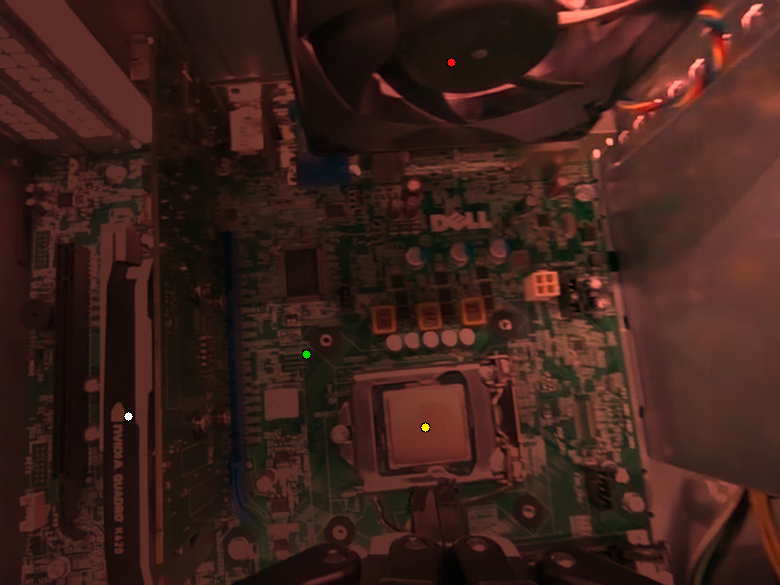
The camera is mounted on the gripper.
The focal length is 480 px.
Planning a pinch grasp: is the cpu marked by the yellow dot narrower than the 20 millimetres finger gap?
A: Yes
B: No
B
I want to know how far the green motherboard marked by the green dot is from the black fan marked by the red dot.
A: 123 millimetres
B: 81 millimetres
A
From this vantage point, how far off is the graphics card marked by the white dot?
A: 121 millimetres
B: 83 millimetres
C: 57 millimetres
A
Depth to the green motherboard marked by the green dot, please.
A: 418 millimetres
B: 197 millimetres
B
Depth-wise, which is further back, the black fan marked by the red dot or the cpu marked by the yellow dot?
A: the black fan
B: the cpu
B
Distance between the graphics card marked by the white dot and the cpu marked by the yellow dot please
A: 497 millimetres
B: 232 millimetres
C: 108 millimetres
C
